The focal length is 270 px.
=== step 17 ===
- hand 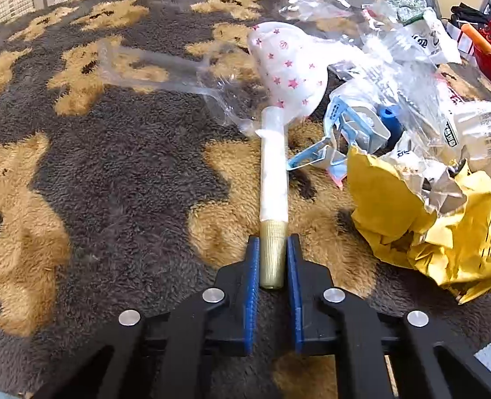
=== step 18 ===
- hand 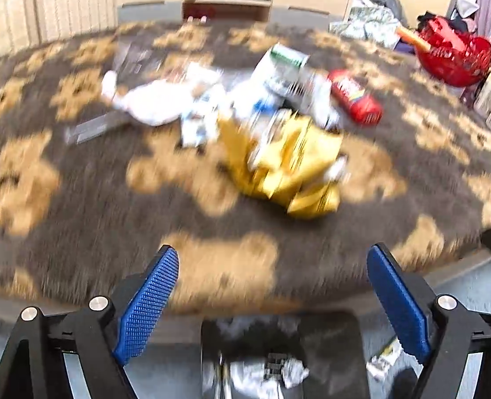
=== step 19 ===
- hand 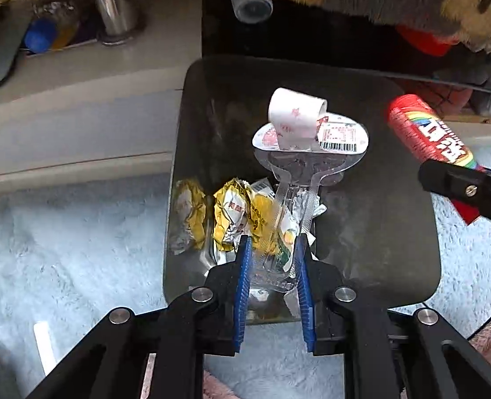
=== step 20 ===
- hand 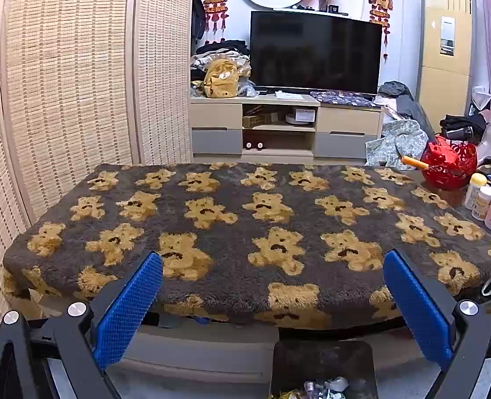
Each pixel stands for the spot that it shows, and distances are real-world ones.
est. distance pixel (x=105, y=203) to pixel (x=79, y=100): 0.39 m.
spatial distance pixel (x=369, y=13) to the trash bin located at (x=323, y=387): 2.54 m.
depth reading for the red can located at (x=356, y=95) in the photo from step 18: 0.28 m.
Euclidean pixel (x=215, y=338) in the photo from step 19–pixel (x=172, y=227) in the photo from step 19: 0.10 m.
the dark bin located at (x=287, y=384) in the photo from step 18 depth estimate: 0.38 m.
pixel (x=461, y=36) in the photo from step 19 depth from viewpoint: 0.14 m.
